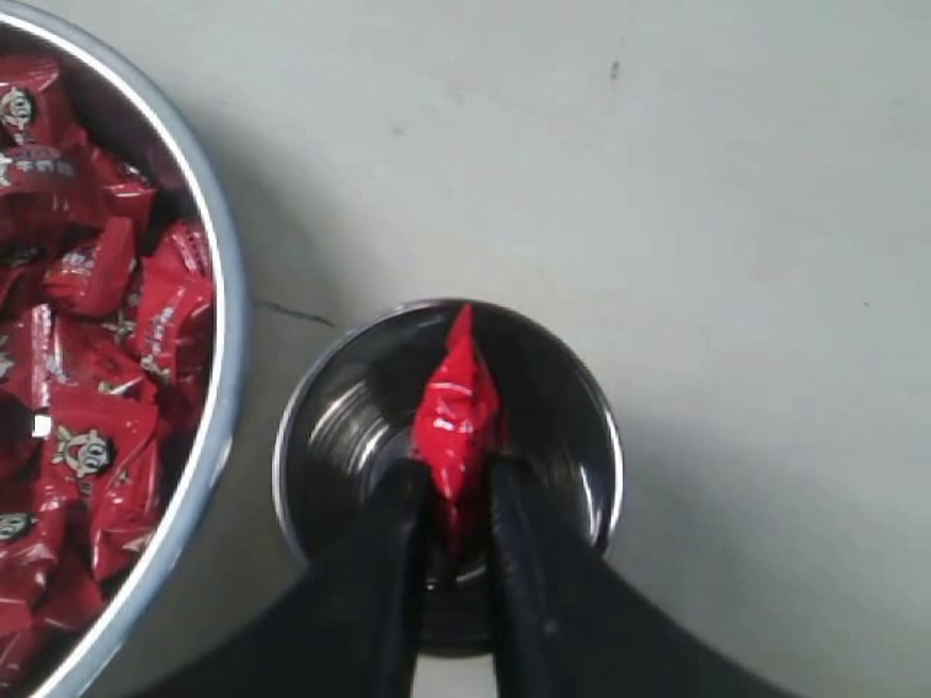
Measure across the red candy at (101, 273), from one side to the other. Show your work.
True size ~ 2.0 cm
Edge pixels: (79, 246), (121, 298)
Size in pixels = sqrt((121 - 79)**2 + (298 - 246)**2) = 67 px
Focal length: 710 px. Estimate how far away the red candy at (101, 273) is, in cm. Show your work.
Depth = focal length * true size / size in pixels = 710 * 2.0 / 67 = 21.2 cm
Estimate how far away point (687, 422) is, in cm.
21.9
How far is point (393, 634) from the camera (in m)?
0.07
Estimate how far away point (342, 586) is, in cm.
7.8
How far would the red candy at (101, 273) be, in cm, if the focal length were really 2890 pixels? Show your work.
Depth = focal length * true size / size in pixels = 2890 * 2.0 / 67 = 86.3 cm
